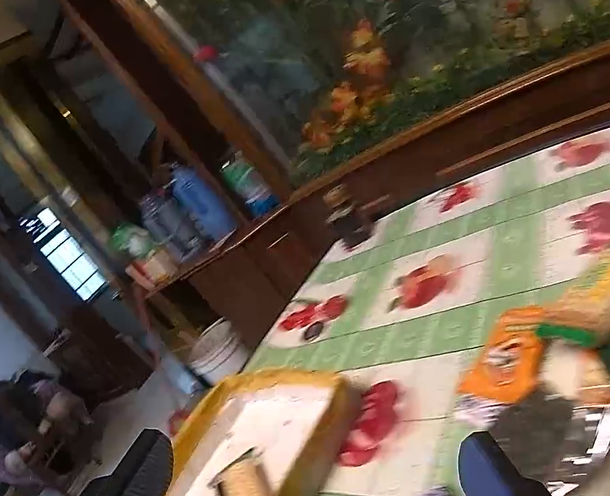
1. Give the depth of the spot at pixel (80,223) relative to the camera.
2.19 m.
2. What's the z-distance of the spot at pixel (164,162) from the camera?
2.06 m.
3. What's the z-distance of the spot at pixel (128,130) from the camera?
4.35 m.
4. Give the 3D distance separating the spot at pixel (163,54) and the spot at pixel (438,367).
1.55 m.
